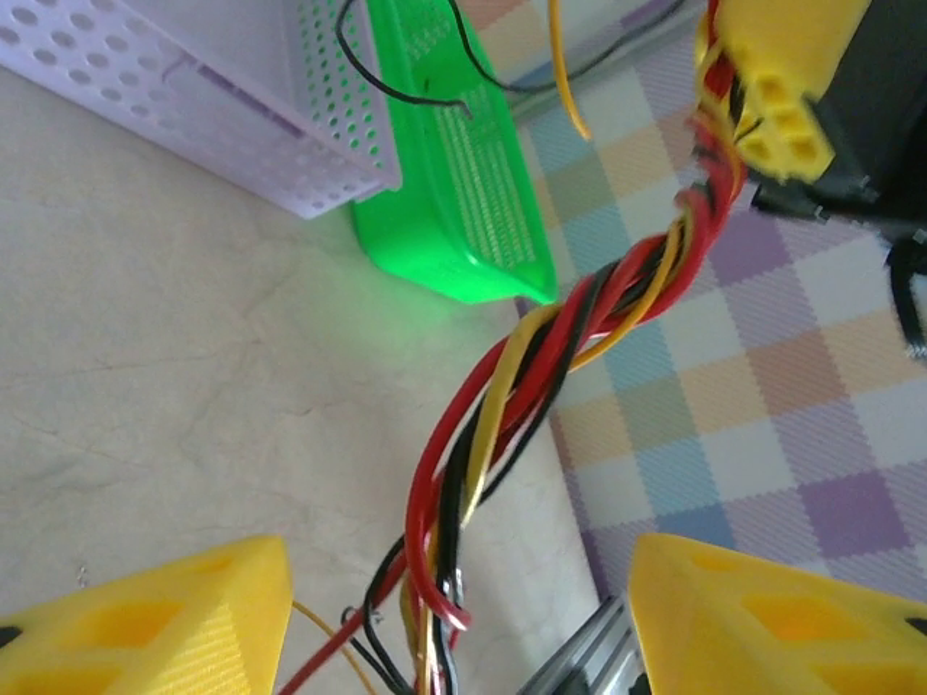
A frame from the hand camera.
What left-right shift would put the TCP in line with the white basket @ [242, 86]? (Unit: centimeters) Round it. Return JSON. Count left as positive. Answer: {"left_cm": 11}
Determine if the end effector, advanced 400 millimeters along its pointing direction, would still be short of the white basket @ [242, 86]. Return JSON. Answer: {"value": false}
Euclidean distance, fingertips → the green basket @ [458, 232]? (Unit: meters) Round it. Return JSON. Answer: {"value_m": 0.35}
